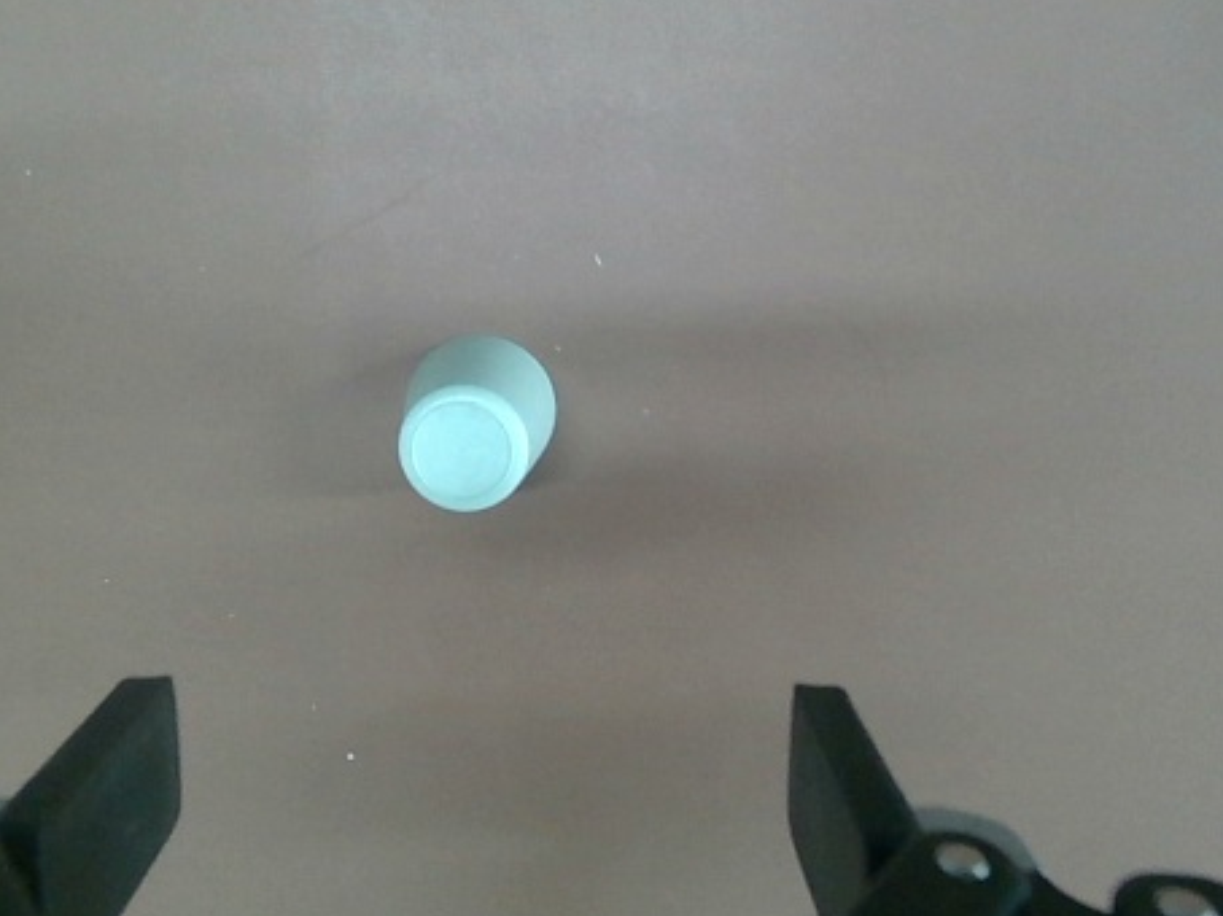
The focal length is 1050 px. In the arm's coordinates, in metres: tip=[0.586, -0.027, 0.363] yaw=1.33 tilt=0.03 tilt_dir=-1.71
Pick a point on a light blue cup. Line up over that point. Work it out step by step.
Light blue cup: at (483, 400)
Going straight down, the gripper lands at: (555, 363)
Error right in the picture ≈ -0.028 m
Error up in the picture ≈ -0.003 m
Picture right, in the arm's axes = (cos(yaw), sin(yaw)) = (cos(1.33), sin(1.33)) = (0.238, 0.971)
Picture up, in the arm's axes = (-sin(yaw), cos(yaw)) = (-0.971, 0.238)
Move = error right * picture right + error up * picture up = -0.028 * (0.238, 0.971) + (-0.003) * (-0.971, 0.238) = (-0.004, -0.028) m
Target = tip + move = (0.586, -0.027) + (-0.004, -0.028) = (0.582, -0.055) m
Distance to move = sqrt((-0.004)^2 + (-0.028)^2) = 0.028 m
Lined up before moving (within 0.02 m)? 0.028 >= 0.02, so no
